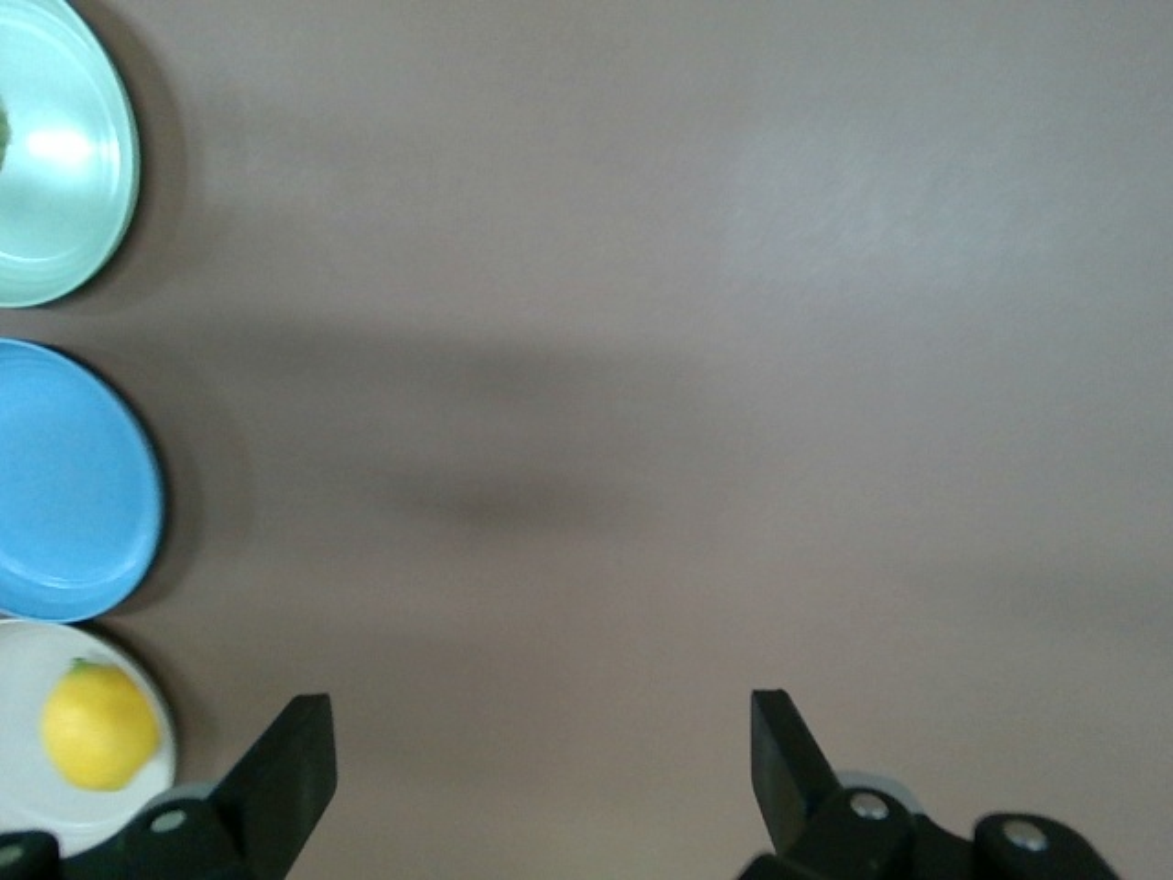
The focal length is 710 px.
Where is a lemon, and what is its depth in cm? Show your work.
Location: (98, 726)
Endpoints: (55, 686), (138, 769)
Apparent size = √((138 − 55)² + (769 − 686)²) = 117 px
True size ≈ 7.9 cm
Depth = focal length × true size / apparent size = 710 × 7.9 / 117 = 47.9 cm
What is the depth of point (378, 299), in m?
0.43
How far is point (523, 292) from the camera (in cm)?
41.8
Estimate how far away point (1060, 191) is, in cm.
36.6
